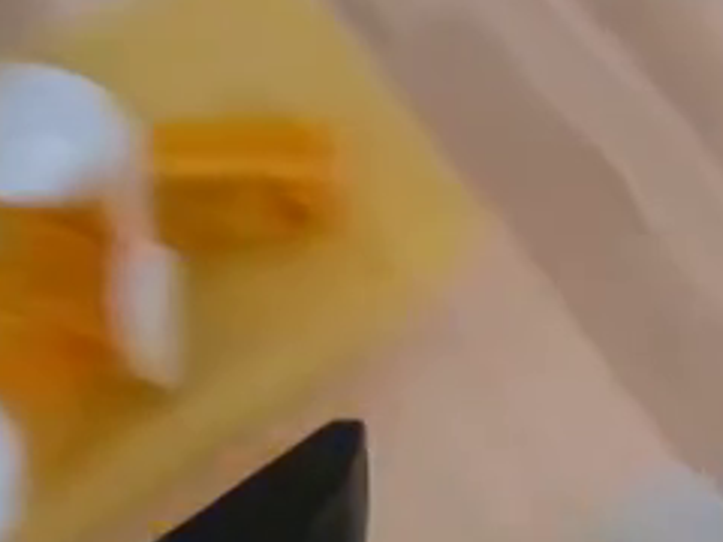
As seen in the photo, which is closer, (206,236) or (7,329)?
(7,329)

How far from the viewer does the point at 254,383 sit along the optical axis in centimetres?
33.1

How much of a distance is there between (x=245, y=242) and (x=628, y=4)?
197 mm

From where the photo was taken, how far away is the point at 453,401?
1.097 ft

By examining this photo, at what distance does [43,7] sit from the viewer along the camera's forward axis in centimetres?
38.5

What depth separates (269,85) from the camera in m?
0.381

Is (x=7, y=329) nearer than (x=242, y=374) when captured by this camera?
Yes

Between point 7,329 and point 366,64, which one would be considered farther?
point 366,64

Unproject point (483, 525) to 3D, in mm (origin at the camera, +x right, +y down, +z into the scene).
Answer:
(41, 84, 317)

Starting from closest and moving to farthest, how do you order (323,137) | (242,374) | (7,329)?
(7,329), (242,374), (323,137)

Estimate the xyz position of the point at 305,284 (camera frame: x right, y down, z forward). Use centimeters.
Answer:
(-1.9, 0.5, 34.8)

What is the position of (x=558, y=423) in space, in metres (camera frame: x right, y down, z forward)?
(0.069, 0.053, 0.334)

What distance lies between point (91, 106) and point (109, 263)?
0.046 m

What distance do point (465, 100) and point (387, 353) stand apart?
4.37 inches

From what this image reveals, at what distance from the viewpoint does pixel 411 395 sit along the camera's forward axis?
0.334 metres

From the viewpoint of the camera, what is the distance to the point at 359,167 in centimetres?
37.0

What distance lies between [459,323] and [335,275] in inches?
1.85

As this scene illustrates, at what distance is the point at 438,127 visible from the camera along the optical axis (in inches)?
14.99

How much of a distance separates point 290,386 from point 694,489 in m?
0.144

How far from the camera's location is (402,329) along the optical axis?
34.4cm

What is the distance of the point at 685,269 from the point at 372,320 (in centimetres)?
12.3

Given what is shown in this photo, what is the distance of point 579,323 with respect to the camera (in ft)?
1.154

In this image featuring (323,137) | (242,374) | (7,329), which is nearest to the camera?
(7,329)
